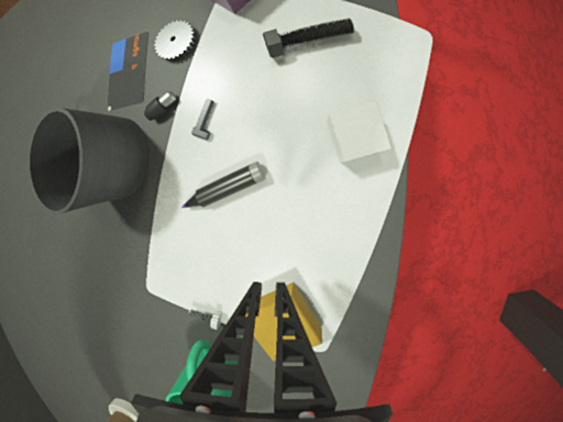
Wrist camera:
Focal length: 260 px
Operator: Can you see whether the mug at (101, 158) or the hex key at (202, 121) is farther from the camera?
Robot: It's the hex key.
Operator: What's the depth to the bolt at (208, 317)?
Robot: 25.6 cm from the camera.
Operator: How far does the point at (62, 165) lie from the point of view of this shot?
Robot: It's 20.4 cm away.
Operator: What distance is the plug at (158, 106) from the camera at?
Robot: Roughly 21.5 cm from the viewpoint.
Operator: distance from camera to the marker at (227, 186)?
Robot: It's about 22.0 cm away.
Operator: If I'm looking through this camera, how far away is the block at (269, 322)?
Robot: Roughly 22.9 cm.
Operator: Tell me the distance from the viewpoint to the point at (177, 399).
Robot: Roughly 23.1 cm.
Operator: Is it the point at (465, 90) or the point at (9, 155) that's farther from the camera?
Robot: The point at (465, 90) is further away.
